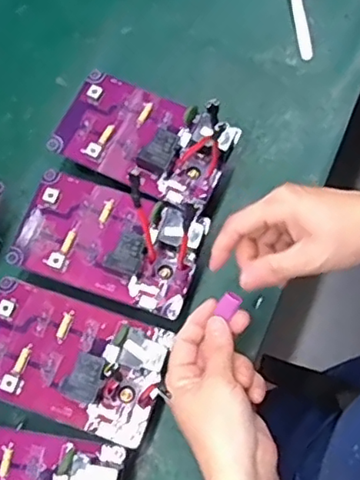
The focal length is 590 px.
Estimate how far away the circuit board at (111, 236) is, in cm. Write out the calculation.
Opposite edges: (25, 214), (195, 273)
Real size ≈ 13.8 cm
Apparent size = sqrt((195 - 25)^2 + (273 - 214)^2) = 180 px
Depth = focal length * real size / apparent size = 590 * 13.8 / 180 = 45.2 cm
